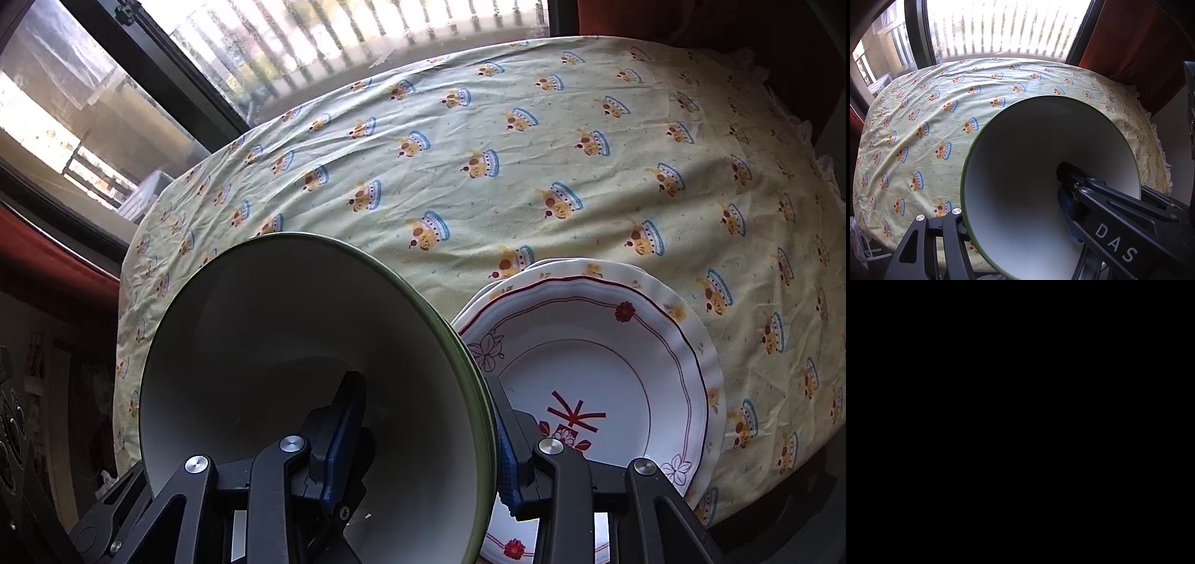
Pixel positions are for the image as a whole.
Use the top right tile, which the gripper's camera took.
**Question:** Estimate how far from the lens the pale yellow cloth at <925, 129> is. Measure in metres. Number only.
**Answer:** 0.229

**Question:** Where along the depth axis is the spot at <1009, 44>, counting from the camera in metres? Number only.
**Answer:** 1.474

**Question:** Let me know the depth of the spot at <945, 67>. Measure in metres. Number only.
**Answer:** 0.321

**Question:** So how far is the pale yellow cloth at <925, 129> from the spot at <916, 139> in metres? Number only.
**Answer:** 0.032

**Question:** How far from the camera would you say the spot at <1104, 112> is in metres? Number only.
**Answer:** 0.338

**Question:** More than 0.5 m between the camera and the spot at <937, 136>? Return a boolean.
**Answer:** False

